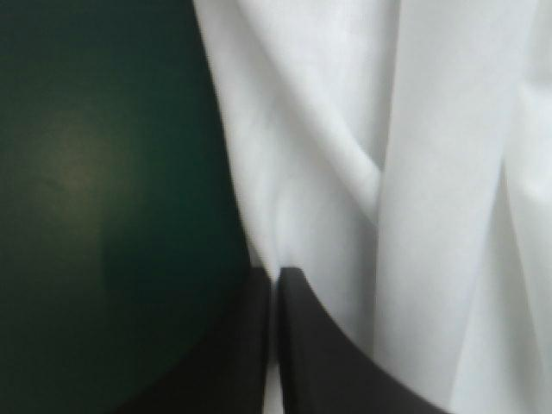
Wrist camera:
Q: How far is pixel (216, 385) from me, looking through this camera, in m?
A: Approx. 0.065 metres.
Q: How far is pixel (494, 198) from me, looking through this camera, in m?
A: Approx. 0.117 metres.
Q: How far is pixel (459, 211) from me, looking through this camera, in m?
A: Approx. 0.113 metres.
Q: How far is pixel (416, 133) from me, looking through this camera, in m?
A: Approx. 0.109 metres.
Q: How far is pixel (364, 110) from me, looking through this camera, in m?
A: Approx. 0.112 metres.
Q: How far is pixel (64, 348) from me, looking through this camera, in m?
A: Approx. 0.124 metres.
